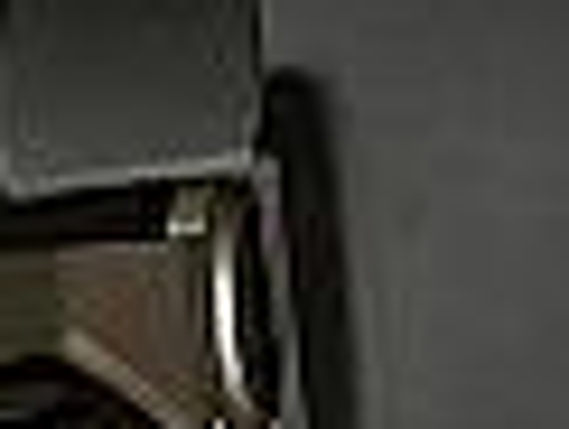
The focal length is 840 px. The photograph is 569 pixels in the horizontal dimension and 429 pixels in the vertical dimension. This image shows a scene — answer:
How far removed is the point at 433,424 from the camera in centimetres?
37.4

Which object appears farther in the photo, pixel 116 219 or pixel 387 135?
pixel 387 135

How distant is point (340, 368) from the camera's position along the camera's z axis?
38.2cm

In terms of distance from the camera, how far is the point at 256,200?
1.272ft

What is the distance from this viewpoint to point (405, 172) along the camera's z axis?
39.2 centimetres

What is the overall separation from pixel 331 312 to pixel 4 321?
0.600 ft

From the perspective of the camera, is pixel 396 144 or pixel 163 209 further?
pixel 396 144

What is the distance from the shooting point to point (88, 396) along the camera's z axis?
0.29 metres

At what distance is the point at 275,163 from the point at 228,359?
92 mm

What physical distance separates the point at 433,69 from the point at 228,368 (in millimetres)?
168

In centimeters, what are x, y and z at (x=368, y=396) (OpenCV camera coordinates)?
(3.5, 8.0, 37.9)

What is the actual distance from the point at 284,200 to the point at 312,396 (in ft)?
0.29

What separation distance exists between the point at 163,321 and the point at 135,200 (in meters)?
0.06

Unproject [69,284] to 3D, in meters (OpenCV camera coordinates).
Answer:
(-0.069, 0.023, 0.265)

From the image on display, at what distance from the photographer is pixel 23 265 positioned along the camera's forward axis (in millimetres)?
244

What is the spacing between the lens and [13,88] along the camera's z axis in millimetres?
489

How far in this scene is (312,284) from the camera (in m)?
0.39

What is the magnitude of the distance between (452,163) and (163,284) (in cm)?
15.1

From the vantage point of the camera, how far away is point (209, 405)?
1.091 feet

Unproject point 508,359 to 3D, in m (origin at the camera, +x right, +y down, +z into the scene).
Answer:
(0.093, 0.061, 0.374)
